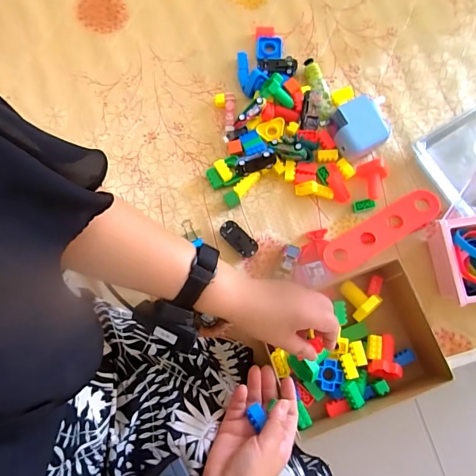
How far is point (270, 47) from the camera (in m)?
0.65
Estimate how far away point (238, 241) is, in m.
0.58
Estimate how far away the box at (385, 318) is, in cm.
52.0
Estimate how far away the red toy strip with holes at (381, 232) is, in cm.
58.4
